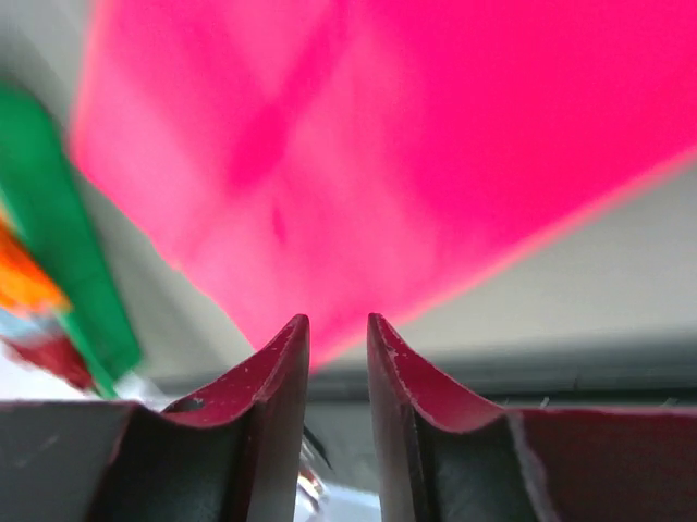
Which one is closer up, the pink-red t-shirt near (x=414, y=141) or point (x=172, y=77)? pink-red t-shirt near (x=414, y=141)
Guess how far point (x=513, y=497) is from the lens. [centimetres] Digits only. 3.7
Quick one: depth of point (x=56, y=20)? [centimetres] Digits only. 24.8
If I'm looking through this camera, how far away is point (x=655, y=380)? [centimetres] Digits only. 17.9
Distance of point (x=513, y=497) relative to point (x=31, y=170)? [centimetres] Digits only. 37.9
